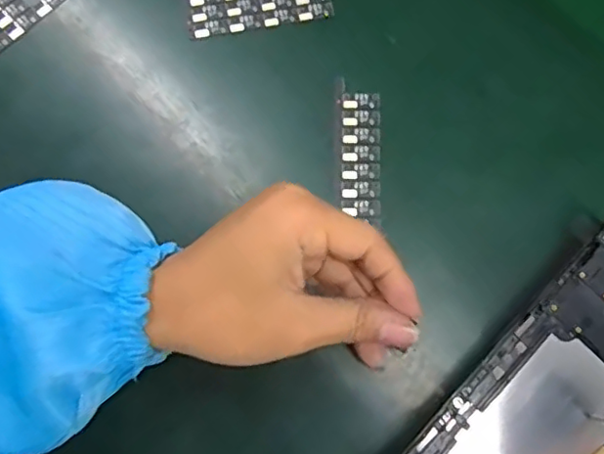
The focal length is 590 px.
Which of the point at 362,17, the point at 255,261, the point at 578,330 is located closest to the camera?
the point at 255,261

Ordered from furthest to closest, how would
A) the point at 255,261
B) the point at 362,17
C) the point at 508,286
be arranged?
the point at 362,17
the point at 508,286
the point at 255,261

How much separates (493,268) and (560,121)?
3.62 inches

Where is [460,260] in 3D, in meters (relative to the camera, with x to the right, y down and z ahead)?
(0.084, 0.017, 0.307)

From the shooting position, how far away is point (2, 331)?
0.232m

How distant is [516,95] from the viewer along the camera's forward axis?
324 millimetres

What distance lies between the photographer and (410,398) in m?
0.298

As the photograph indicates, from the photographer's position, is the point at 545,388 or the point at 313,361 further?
the point at 545,388

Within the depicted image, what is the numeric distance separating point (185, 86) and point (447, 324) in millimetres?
190

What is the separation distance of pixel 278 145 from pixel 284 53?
56 mm

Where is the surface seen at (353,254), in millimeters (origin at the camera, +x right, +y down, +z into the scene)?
(22, 11, 251)

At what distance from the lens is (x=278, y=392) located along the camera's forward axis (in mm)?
293

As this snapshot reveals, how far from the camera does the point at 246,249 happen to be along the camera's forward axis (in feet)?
0.794

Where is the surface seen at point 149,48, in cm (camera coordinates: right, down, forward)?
(-8.5, -10.0, 33.1)

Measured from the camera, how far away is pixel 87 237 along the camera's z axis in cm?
26.6

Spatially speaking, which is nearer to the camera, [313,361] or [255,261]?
[255,261]

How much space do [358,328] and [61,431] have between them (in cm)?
12.9

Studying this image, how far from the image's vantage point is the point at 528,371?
0.351 metres

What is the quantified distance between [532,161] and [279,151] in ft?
0.451

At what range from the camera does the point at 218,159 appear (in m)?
0.319

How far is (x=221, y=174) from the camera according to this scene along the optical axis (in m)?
0.317

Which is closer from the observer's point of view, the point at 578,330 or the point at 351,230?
the point at 351,230

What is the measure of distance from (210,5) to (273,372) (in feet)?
0.672
